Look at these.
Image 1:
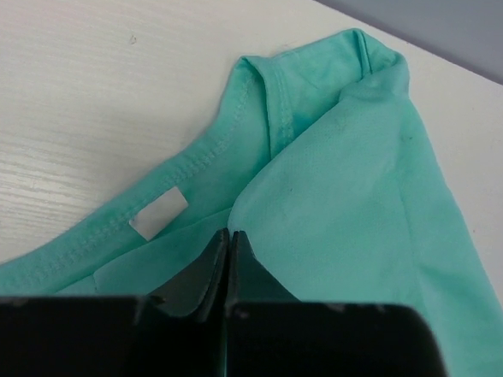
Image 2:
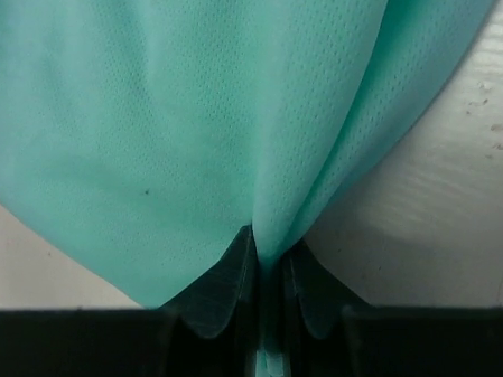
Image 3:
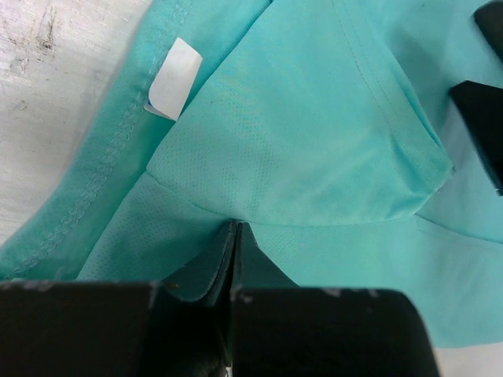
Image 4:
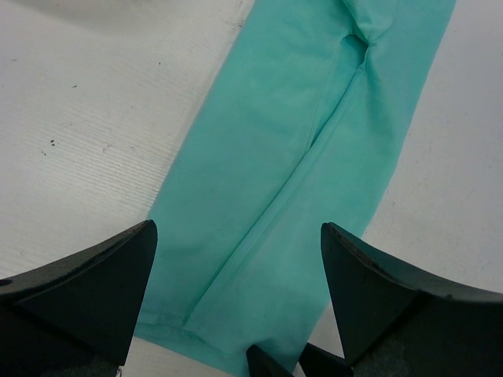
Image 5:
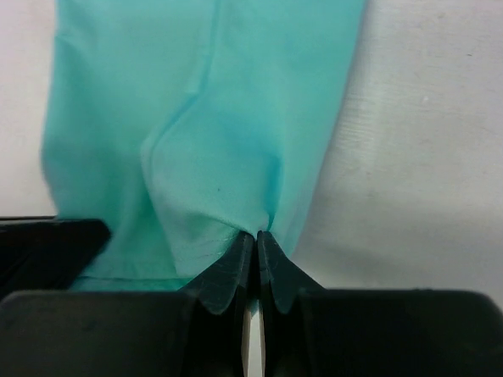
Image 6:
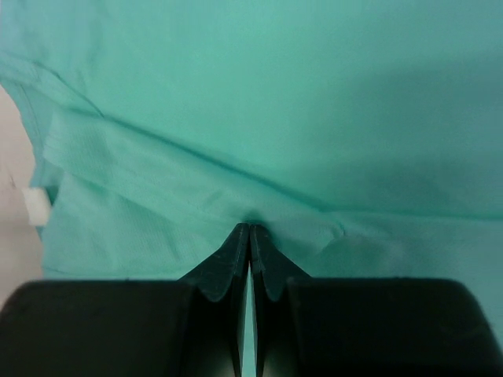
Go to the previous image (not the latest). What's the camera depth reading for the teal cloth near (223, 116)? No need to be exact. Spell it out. Twenty-one centimetres
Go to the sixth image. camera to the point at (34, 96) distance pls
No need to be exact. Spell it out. Twenty centimetres
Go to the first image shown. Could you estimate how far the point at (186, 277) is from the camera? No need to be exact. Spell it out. Nine centimetres
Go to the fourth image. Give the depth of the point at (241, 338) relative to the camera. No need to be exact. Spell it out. Twenty-nine centimetres
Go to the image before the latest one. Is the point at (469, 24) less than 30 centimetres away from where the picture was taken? Yes
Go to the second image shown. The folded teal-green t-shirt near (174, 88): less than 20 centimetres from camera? Yes
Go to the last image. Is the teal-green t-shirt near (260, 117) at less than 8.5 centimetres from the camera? No
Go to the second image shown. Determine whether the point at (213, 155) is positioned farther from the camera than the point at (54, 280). No
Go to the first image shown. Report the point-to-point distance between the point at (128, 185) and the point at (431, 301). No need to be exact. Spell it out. Twenty centimetres
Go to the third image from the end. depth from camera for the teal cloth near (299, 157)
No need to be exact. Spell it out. Thirty-three centimetres
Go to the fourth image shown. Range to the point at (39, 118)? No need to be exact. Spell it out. Twenty-five centimetres
